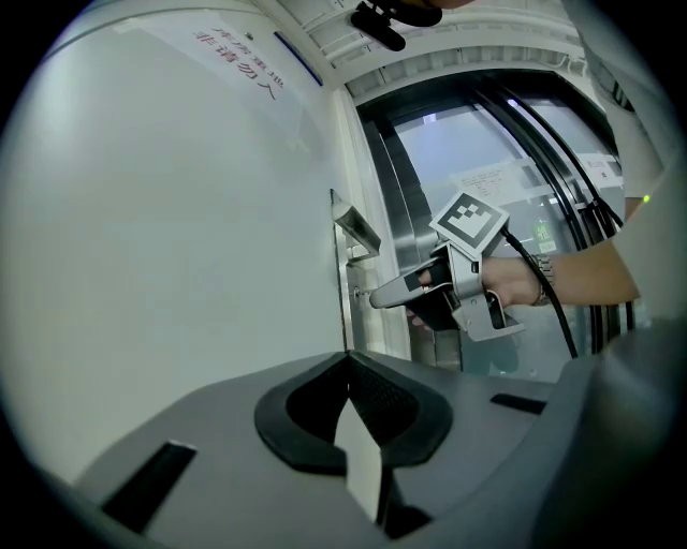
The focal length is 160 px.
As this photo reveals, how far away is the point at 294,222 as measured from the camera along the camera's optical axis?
0.612 feet

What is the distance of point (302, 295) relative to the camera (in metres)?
0.174

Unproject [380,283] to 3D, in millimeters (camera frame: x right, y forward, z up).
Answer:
(74, 320, -20)

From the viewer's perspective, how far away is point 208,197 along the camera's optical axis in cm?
9.6

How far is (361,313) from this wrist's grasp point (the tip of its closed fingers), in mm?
165

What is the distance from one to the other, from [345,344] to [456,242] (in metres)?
0.194

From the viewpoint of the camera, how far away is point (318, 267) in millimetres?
211

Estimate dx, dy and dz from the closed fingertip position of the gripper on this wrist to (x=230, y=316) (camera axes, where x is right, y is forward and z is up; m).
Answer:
(-0.089, -0.010, 0.022)

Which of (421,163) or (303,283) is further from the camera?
(421,163)

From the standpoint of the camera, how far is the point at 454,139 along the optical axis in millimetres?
647

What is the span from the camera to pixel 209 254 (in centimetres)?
9.5

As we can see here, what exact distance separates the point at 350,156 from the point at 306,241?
0.369m

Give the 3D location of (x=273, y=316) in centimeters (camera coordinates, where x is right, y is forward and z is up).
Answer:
(-6.3, 13.5, -3.9)

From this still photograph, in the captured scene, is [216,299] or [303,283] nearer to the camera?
[216,299]

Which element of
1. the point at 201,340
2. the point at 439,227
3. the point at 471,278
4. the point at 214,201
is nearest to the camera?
the point at 201,340

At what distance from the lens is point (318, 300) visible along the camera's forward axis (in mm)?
196

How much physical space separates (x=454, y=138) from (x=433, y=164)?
0.245 m

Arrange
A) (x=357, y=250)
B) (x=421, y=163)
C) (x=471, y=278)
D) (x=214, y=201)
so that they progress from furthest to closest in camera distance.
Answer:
1. (x=421, y=163)
2. (x=357, y=250)
3. (x=471, y=278)
4. (x=214, y=201)

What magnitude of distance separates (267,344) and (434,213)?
0.806 metres

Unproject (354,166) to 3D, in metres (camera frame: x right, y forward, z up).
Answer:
(0.030, 0.390, 0.290)

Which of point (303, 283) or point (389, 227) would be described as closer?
point (303, 283)

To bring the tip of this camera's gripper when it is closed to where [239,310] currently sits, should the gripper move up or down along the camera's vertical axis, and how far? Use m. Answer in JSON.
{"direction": "up", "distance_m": 0.026}

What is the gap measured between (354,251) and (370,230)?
0.068 m

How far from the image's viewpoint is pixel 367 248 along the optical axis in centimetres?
23.3

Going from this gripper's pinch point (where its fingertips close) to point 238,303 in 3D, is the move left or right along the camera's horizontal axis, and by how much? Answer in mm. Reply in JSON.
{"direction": "left", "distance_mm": 87}

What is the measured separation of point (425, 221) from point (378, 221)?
433mm

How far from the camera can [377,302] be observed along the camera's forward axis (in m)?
0.218
